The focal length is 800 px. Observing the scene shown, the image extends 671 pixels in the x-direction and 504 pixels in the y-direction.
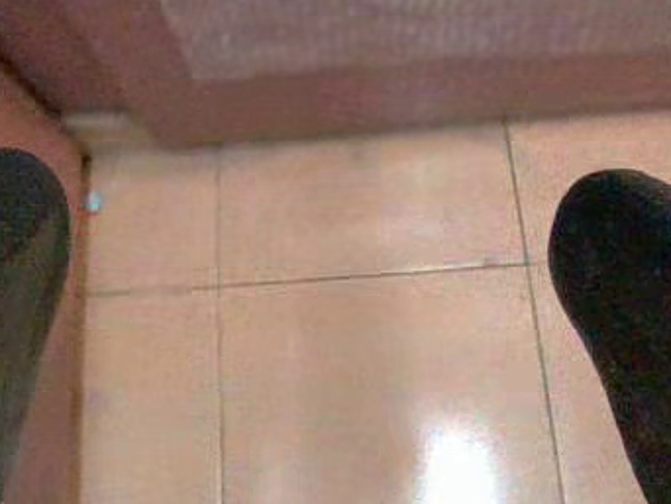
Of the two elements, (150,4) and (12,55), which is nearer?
(150,4)

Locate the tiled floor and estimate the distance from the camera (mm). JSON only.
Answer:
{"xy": [373, 348], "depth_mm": 741}

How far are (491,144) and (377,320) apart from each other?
20.4 cm

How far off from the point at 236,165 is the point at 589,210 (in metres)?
0.711

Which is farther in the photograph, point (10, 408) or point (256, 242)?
point (256, 242)

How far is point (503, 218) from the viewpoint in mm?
755

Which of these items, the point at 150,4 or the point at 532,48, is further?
the point at 532,48

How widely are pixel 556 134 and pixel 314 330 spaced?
297mm

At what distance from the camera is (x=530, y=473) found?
705mm

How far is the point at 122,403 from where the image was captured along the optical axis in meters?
0.751

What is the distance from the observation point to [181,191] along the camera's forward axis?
0.794 m

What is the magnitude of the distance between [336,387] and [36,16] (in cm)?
41.6

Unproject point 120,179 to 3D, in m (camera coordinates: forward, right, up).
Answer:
(0.803, -0.226, 0.075)

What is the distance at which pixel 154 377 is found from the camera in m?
0.753

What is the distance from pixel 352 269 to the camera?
75.8 cm

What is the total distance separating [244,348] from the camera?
2.465ft

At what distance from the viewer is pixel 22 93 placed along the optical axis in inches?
24.08

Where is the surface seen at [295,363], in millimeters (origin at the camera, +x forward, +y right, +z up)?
(744, -40, -103)
